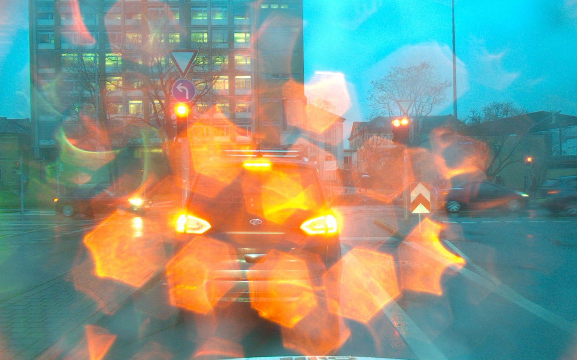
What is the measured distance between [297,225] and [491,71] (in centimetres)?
916

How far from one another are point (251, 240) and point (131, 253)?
205 inches

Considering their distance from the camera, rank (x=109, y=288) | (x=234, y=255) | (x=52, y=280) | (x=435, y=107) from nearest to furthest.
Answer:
1. (x=234, y=255)
2. (x=109, y=288)
3. (x=52, y=280)
4. (x=435, y=107)

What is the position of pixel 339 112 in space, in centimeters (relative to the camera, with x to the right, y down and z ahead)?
(151, -200, 1582)

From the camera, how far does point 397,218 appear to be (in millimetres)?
12547

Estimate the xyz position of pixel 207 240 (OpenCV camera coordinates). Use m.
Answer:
(-0.83, 0.59, 4.68)

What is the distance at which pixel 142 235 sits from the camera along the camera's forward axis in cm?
1236

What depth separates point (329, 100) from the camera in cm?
1575

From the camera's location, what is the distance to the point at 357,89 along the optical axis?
51.5 feet

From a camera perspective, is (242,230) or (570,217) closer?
(242,230)

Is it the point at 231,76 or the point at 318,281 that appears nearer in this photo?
the point at 318,281

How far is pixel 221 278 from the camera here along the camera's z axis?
4530mm

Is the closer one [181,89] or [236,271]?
[236,271]

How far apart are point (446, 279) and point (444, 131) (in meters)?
5.06

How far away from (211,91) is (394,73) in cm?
474

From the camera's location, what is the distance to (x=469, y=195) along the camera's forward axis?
1218cm

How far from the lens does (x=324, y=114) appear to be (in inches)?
622

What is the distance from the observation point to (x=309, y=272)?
468 cm

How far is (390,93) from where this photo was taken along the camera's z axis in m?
12.5

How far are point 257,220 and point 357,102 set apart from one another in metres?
11.6

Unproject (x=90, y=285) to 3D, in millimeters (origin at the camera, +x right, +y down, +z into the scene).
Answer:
(-2666, 1363, 6386)

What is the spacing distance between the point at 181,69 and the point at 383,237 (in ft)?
21.8

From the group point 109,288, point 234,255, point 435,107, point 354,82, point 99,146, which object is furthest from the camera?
point 99,146
